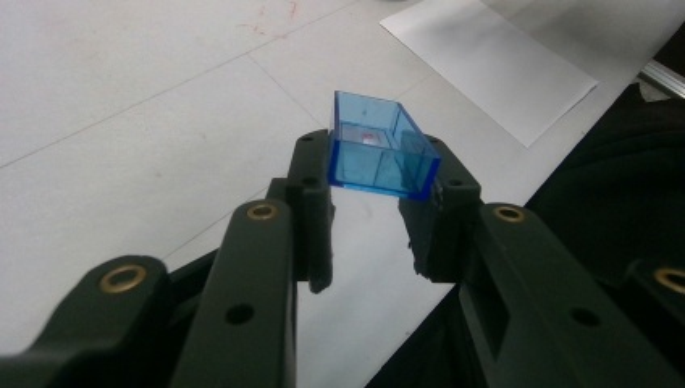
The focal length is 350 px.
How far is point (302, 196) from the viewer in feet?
0.274

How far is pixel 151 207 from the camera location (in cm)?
18.1

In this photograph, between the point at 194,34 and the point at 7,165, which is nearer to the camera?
the point at 7,165

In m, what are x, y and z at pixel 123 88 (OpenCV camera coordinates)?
(-0.134, -0.065, 0.213)

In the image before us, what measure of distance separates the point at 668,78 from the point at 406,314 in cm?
171.7

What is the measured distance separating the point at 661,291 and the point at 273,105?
0.205m

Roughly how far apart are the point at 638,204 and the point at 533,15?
193 millimetres

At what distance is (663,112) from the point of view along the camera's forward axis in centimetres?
26.8

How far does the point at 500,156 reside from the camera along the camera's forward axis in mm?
233

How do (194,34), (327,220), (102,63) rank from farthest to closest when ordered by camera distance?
1. (194,34)
2. (102,63)
3. (327,220)

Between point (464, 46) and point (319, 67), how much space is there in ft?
0.404

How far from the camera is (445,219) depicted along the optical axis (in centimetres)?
8.7

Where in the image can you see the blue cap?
[377, 147]

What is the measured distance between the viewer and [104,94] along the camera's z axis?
208 mm

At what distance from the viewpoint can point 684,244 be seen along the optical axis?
8.05 inches

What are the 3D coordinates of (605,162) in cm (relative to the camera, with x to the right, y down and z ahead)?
(18.2, -2.2, 24.1)

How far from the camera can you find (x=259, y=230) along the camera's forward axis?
73 millimetres

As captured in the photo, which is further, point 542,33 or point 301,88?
point 542,33
